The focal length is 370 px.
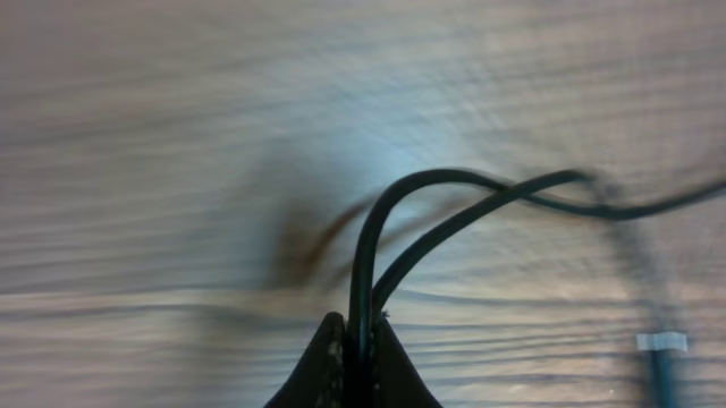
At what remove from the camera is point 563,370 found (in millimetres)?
148

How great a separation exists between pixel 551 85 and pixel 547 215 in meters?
0.06

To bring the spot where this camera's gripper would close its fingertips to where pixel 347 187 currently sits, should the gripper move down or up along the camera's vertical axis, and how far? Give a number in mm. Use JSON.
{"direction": "up", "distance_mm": 40}

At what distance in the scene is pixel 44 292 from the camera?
0.13 meters

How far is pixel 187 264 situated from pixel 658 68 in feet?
0.69

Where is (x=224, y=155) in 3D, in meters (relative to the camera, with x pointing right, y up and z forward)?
(-0.053, 0.018, 0.139)

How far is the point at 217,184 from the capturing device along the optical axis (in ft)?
0.45

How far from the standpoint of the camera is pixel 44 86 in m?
0.13

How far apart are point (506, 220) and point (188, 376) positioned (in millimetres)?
135

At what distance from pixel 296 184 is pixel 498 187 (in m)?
0.08

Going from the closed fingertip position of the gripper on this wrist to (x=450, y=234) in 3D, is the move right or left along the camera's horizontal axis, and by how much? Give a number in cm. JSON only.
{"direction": "right", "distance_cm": 3.5}

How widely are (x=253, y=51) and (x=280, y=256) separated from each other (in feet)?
0.26

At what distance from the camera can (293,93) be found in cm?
14.2

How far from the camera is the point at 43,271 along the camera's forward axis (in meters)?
0.13

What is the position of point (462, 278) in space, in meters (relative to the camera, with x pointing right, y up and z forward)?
(0.039, -0.029, 0.146)

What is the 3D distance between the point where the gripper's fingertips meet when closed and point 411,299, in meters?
0.05

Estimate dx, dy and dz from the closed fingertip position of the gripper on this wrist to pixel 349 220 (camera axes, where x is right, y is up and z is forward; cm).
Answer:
(-0.4, 2.8, 4.7)

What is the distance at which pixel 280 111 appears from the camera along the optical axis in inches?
5.56

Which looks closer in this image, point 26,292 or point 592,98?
point 26,292

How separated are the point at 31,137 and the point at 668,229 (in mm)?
254

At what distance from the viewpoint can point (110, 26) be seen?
0.448ft

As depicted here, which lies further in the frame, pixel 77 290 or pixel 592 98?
pixel 592 98

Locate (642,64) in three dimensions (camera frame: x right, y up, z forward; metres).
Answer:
(0.120, 0.061, 0.157)

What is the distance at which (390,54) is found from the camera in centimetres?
14.7
